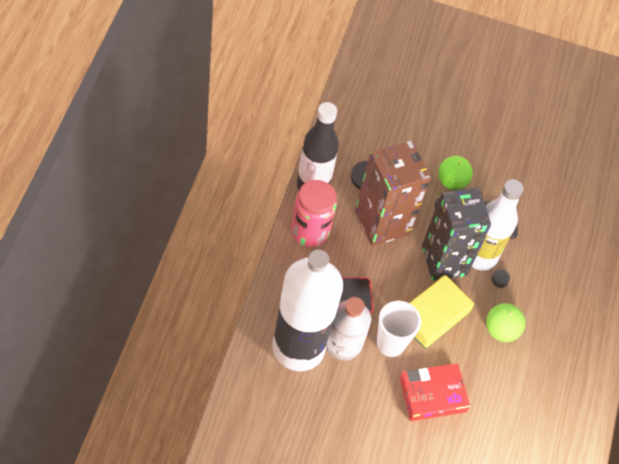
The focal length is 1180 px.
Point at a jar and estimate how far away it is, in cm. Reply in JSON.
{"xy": [313, 213], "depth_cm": 196.5}
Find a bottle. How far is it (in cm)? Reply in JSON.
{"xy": [348, 329], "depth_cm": 187.5}
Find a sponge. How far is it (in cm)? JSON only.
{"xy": [440, 310], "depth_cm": 198.9}
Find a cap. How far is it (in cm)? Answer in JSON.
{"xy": [500, 278], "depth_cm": 205.7}
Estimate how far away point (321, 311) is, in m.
1.76
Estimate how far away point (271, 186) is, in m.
3.10
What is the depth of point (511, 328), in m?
1.97
